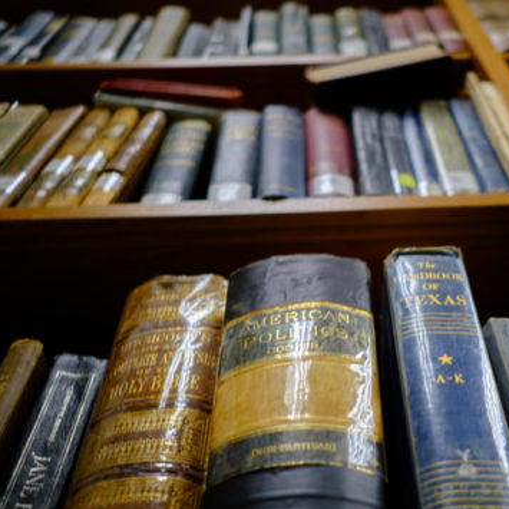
Query: Give your best guess for how wide the book spine at (324, 389) is. (Unit: millimeters) Digits only.
Result: 132
Query: What depth would a depth sensor at the camera report for the thick book at (445, 387)? (Unit: millimeters) Digits only.
Result: 511
Query: Is the book spine at (324, 389) nearer the camera than the tan book at (29, 159), or is it the reverse?
Result: book spine
Query: The tan book at (29, 159) is how far from the book spine at (324, 389)? (Unit: millimeters) Digits only.
Result: 528
